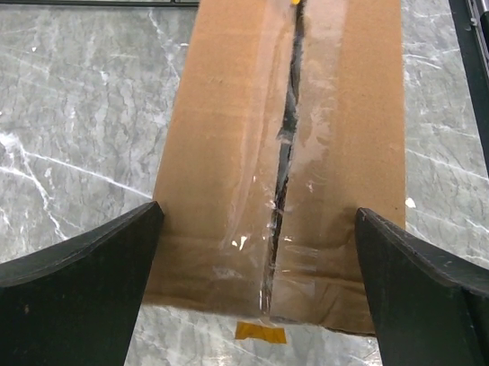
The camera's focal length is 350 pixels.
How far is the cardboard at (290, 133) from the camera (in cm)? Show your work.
Actual size: about 11.1 cm
Edges: (173, 117), (403, 149)
Size in the image = sqrt((403 - 173)^2 + (149 - 117)^2) = 232 px
Depth = focal length * actual size / size in the image = 350 * 11.1 / 232 = 16.7 cm
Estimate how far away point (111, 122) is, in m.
0.325
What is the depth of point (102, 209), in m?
0.296
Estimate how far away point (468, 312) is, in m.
0.064
